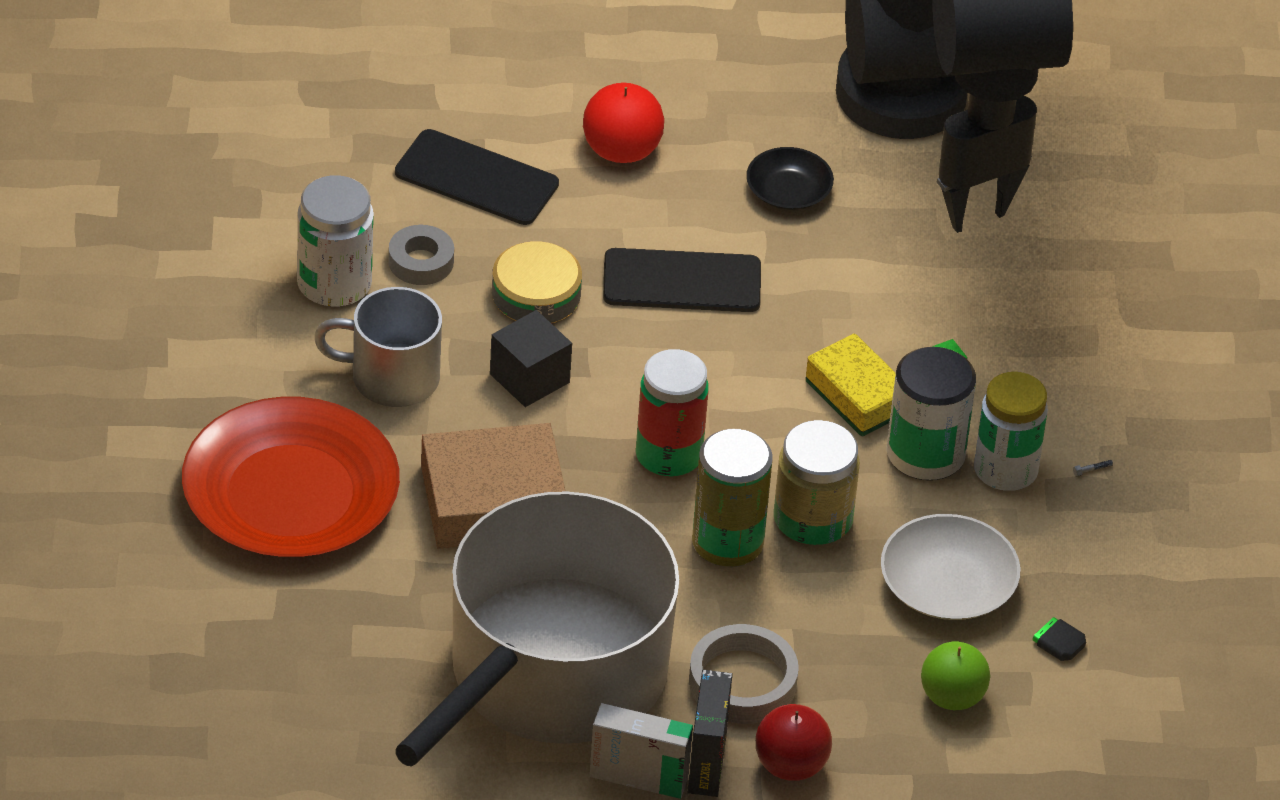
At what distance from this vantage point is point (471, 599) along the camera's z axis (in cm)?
498.3

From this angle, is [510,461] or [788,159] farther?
[788,159]

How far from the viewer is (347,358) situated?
5185 mm

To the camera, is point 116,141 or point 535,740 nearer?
point 535,740

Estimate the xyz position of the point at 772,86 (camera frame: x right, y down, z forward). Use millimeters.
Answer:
(131, -311, 5501)

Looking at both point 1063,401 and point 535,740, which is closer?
point 535,740

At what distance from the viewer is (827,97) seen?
18.024 ft

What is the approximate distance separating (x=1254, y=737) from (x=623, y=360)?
715 millimetres

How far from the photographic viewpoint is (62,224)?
531.7 centimetres

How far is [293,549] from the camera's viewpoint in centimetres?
502.3

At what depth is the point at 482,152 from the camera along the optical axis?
5.403m

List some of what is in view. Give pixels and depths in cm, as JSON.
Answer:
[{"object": "box", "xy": [641, 750], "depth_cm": 483.5}]

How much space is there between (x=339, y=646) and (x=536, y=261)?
492mm

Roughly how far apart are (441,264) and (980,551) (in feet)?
1.979

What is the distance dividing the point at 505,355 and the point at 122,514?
390mm

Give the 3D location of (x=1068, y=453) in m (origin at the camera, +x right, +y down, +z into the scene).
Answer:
(0.400, 0.050, 5.178)

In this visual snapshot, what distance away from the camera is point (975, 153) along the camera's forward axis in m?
5.085

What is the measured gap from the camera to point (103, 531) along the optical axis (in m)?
5.049
